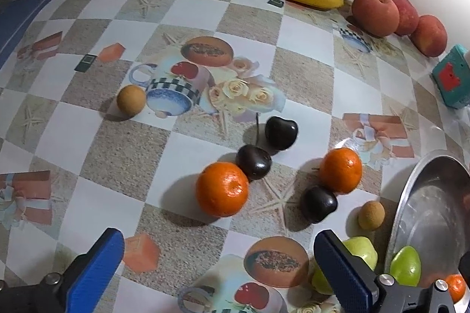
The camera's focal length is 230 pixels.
1. Stitching this image onto the right end of a panorama, would the small tan fruit seen at [371, 215] sit nearer the stitch line than the far edge?
No.
2. If this image were a map with north pointing down, which of the tangerine seen at [222, 185] or the green fruit seen at [359, 246] would lie further north?
The green fruit.
3. If a person described the small tan fruit seen at [371, 215] as being to the left of the tangerine seen at [222, 185] here, did they get it right?
No.
4. In a mirror-image copy of the picture, is the green fruit seen at [359, 246] farther left than the tangerine seen at [222, 185]?
Yes.
